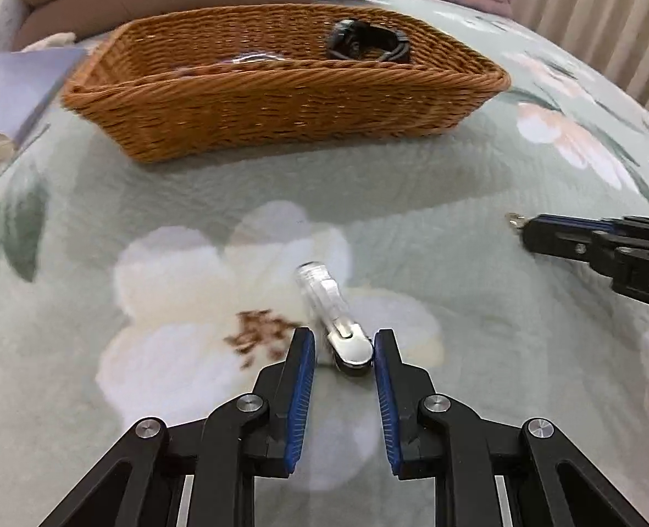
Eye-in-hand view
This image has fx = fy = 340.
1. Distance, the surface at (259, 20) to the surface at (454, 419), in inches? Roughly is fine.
About 13 in.
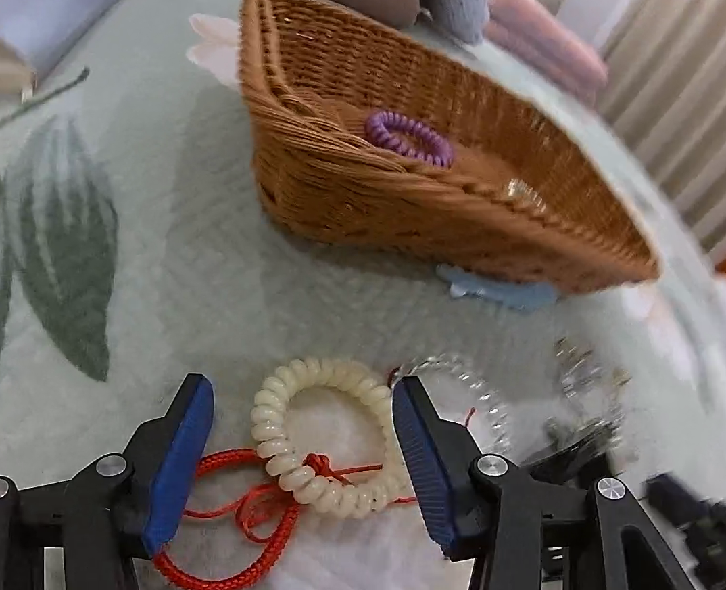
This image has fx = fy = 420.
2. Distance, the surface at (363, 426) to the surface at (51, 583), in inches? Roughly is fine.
About 4 in.
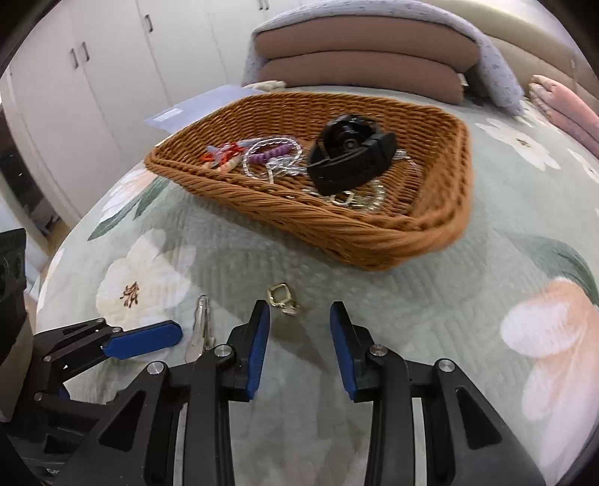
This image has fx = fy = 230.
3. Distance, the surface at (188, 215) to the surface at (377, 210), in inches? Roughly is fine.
About 7 in.
